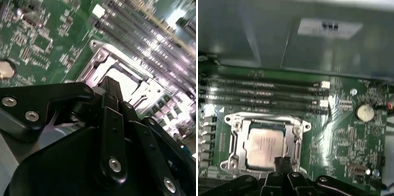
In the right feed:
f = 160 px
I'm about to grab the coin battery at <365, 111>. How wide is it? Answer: 2.2cm
